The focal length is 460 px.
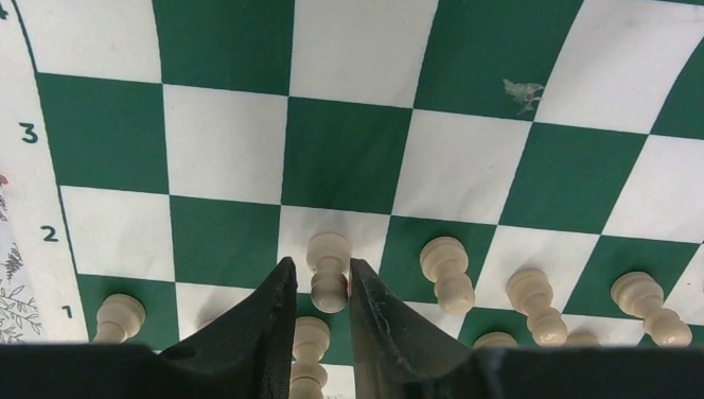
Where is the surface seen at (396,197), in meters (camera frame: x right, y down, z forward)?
(0.014, 0.000, 0.153)

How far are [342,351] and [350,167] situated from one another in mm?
83

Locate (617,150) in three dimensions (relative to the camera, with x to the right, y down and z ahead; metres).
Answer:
(0.083, -0.015, 0.148)

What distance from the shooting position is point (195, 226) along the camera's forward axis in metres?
0.155

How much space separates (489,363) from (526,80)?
119 millimetres

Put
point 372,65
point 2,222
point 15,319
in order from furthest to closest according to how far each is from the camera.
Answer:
1. point 15,319
2. point 2,222
3. point 372,65

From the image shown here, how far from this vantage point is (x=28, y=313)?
173mm

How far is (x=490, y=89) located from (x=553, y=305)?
91 millimetres

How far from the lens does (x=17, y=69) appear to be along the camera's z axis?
0.418 feet

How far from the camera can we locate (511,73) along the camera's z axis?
5.28 inches

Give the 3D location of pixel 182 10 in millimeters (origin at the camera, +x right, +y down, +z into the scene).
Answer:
(-46, -51, 122)

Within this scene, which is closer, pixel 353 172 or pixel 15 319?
pixel 353 172

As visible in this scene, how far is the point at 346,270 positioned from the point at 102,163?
86 mm

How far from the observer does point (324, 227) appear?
15.7 cm

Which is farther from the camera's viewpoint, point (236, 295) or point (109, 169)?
point (236, 295)

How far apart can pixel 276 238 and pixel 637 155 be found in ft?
0.393

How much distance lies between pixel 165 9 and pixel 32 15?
0.122 ft

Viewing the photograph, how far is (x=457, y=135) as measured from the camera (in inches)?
5.63

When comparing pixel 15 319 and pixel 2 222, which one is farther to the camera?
pixel 15 319

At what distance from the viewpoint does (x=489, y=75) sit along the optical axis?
0.134 m

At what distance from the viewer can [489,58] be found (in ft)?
0.433

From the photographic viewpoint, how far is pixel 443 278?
0.149 metres

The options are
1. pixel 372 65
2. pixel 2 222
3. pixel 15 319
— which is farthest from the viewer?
pixel 15 319
